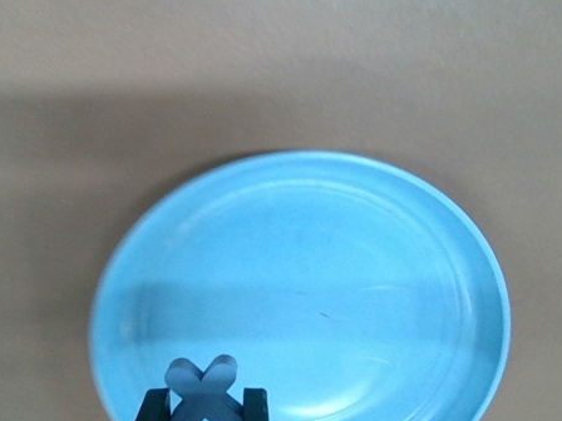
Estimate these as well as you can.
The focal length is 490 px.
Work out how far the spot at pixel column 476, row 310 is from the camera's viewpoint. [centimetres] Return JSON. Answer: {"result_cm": 23.7}
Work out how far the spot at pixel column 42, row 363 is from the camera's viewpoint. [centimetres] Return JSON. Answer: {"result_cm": 24.5}
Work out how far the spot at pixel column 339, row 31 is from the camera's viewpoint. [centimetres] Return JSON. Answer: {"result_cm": 21.2}
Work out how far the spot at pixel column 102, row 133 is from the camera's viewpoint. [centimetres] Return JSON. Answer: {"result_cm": 21.5}
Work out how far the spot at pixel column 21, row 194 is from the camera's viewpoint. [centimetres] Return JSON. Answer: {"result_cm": 21.9}
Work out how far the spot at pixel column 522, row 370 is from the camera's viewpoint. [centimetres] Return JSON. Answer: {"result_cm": 27.0}
